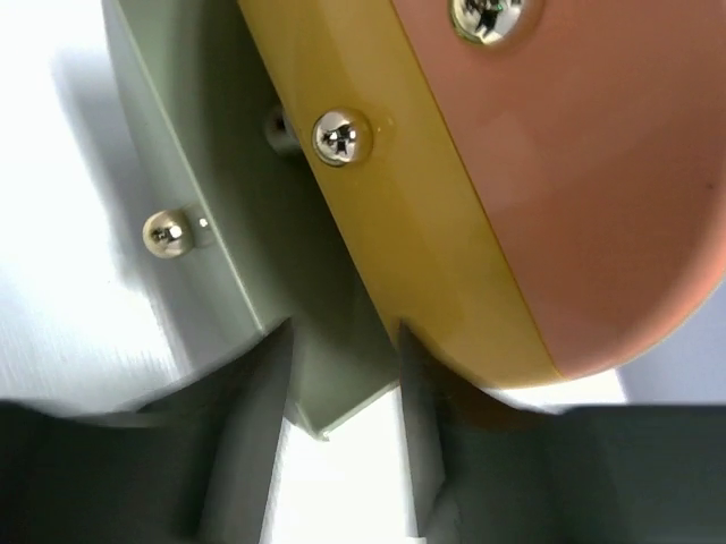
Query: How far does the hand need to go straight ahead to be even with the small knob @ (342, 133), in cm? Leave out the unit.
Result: 5.6
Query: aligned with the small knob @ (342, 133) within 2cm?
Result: Nope.
